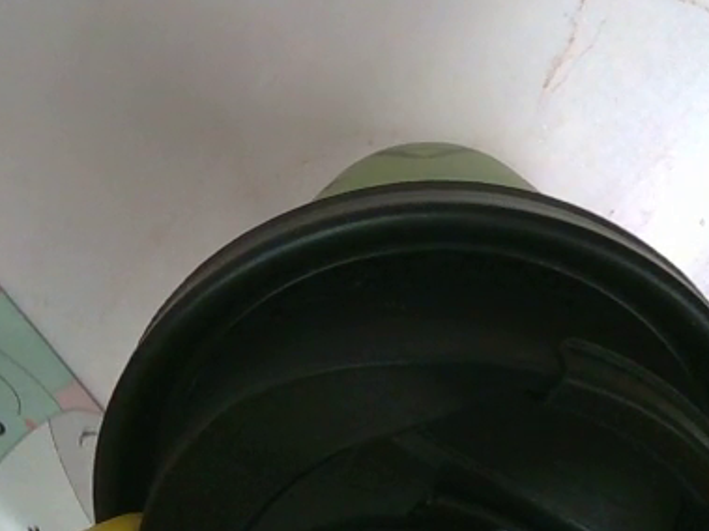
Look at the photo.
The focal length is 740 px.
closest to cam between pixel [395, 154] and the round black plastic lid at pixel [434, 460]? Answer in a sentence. Of pixel [395, 154] and the round black plastic lid at pixel [434, 460], the lower depth value goes to the round black plastic lid at pixel [434, 460].
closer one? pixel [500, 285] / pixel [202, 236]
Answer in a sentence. Between pixel [500, 285] and pixel [202, 236], the one that comes first in depth is pixel [500, 285].
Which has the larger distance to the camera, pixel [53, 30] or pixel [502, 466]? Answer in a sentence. Between pixel [502, 466] and pixel [53, 30], the one that lies farther from the camera is pixel [53, 30].
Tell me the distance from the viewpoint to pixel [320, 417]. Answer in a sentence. In this image, the depth of pixel [320, 417] is roughly 0.072 m.
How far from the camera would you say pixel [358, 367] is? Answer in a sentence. Along the camera's viewing axis, pixel [358, 367] is 0.070 m out.
